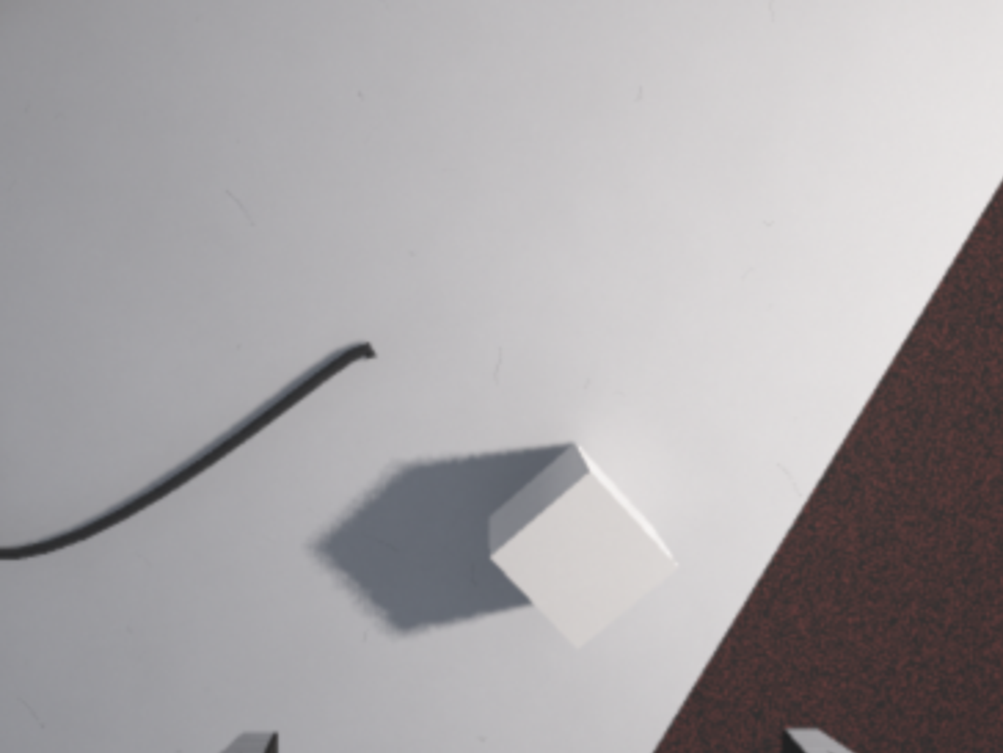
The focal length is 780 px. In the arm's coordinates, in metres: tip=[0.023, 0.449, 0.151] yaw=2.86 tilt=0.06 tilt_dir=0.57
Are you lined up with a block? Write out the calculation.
Block: pixel (577, 547)
Where the gripper would land: (500, 454)
Gap right in the image: about 0.025 m
Gap up in the image: about -0.021 m
Image right, in the arm's axes = (cos(yaw), sin(yaw)) = (cos(2.86), sin(2.86)) = (-0.961, 0.278)
Image up, in the arm's axes = (-sin(yaw), cos(yaw)) = (-0.278, -0.961)
Move = gap right * image right + gap up * image up = 0.025 * (-0.961, 0.278) + (-0.021) * (-0.278, -0.961) = (-0.018, 0.027) m
Goal = tip + move = (0.023, 0.449) + (-0.018, 0.027) = (0.005, 0.476) m
Distance to move = sqrt((-0.018)^2 + 0.027^2) = 0.032 m
Lined up (within 0.02 m)? 0.032 >= 0.02, so no
